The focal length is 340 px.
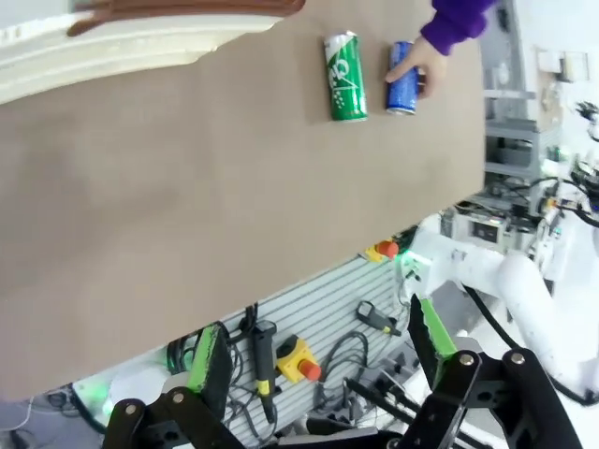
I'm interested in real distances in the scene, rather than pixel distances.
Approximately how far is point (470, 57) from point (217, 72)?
0.717 meters

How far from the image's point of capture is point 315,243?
547mm

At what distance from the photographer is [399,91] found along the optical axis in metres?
0.540

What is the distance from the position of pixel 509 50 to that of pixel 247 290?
14.247 feet

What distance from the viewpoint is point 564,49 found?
251.7 cm

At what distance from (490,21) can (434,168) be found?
340.7 cm

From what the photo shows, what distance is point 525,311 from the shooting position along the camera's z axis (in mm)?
648

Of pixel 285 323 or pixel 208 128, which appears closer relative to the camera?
pixel 208 128

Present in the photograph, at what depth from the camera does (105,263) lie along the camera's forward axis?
0.346 metres

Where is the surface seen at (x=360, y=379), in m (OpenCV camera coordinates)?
(0.172, 0.436, 0.991)

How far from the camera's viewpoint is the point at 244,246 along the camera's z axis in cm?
46.4

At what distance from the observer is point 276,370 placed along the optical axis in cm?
71.2

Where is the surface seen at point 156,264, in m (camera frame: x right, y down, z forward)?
(-0.184, 0.030, 0.389)

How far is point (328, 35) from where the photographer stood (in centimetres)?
45.4

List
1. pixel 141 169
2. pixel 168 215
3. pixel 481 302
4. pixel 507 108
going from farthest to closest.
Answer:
pixel 507 108
pixel 481 302
pixel 168 215
pixel 141 169

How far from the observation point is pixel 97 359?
1.181 feet

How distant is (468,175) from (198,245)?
75.7 centimetres

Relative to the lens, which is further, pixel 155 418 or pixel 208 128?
pixel 208 128

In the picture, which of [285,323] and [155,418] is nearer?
[155,418]

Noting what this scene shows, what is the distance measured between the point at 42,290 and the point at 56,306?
26 mm

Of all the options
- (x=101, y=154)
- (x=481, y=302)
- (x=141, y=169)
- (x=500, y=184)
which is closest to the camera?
(x=101, y=154)

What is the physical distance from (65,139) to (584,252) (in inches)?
137.51

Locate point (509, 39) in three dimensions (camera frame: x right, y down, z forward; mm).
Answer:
(2469, -2430, 3060)
